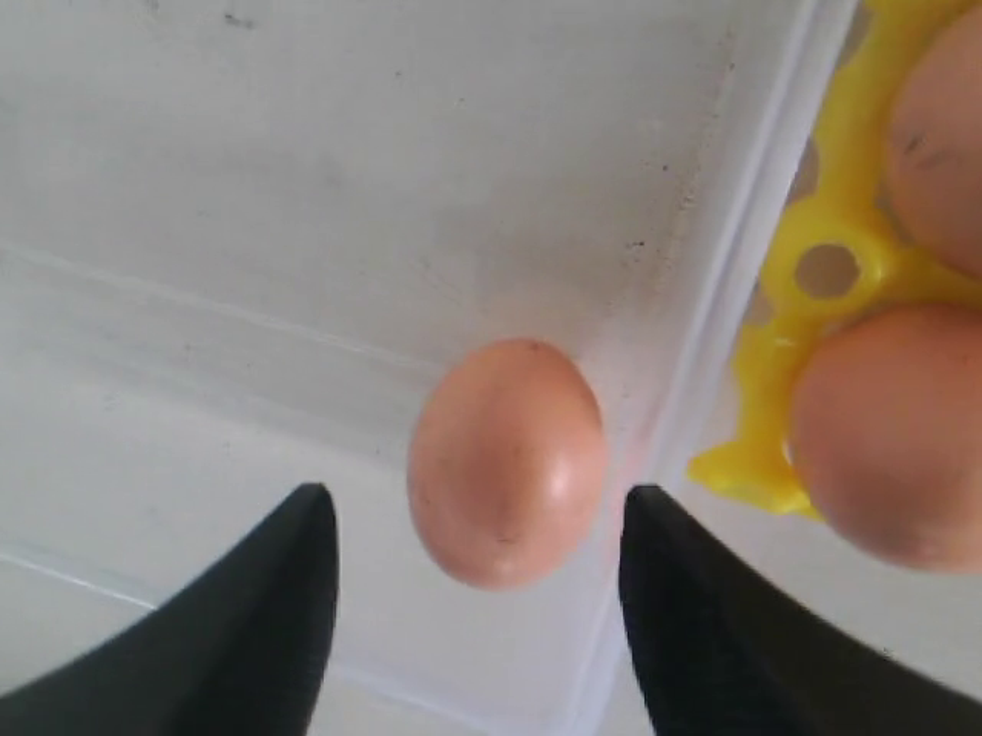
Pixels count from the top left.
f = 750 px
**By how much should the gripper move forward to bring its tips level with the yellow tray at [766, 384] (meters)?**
0.022m.

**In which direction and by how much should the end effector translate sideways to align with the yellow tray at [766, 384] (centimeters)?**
Right: 5.0cm.

